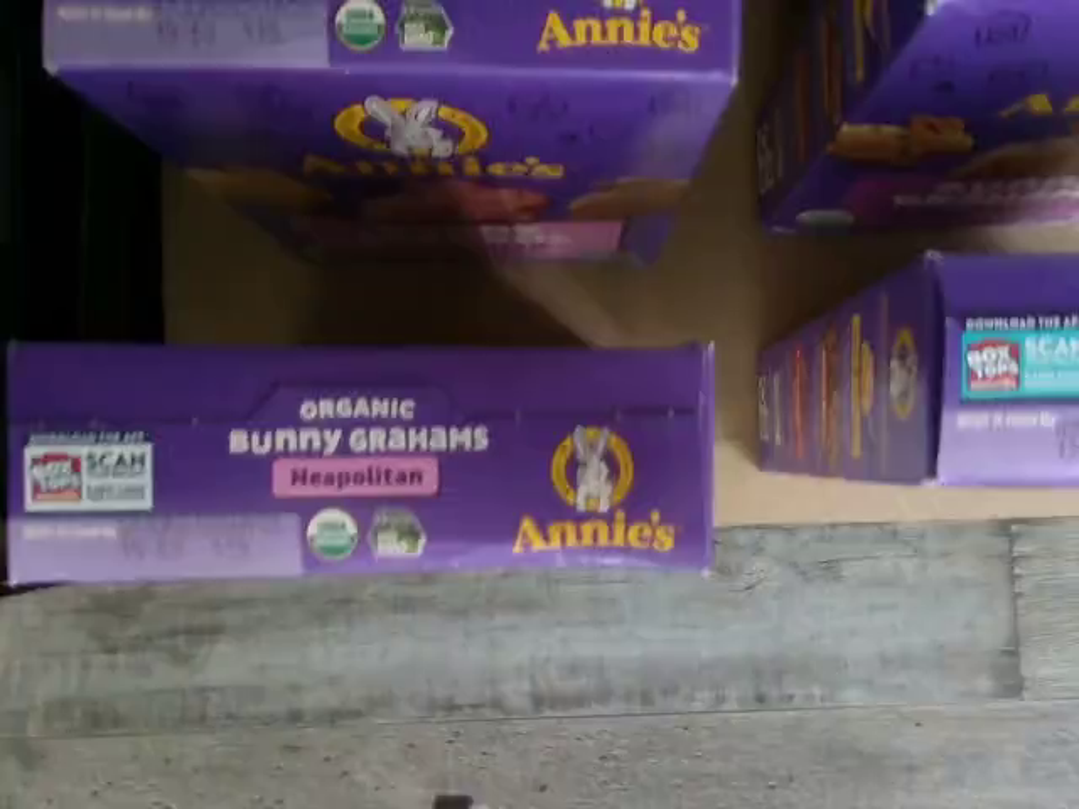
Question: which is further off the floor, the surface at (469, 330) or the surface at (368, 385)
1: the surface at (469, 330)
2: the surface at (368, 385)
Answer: 2

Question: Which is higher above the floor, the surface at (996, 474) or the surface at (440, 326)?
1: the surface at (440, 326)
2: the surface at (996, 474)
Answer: 2

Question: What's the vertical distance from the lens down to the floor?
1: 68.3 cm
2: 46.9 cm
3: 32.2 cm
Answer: 2

